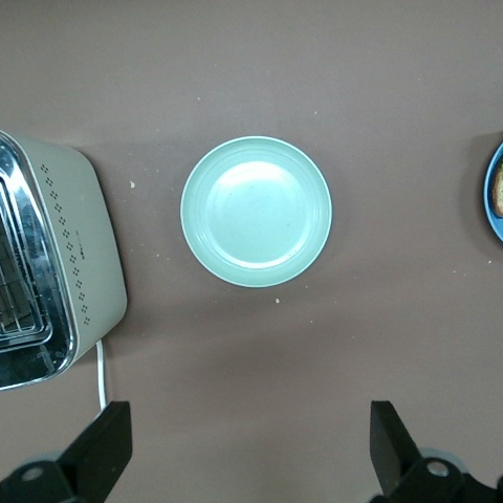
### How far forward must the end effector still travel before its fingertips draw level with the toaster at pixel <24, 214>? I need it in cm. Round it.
Ignoring sideways offset, the toaster at pixel <24, 214> is ahead of the fingertips along the gripper's axis by 21 centimeters.

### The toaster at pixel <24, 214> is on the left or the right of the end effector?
Horizontally, the toaster at pixel <24, 214> is offset from the gripper to the left.

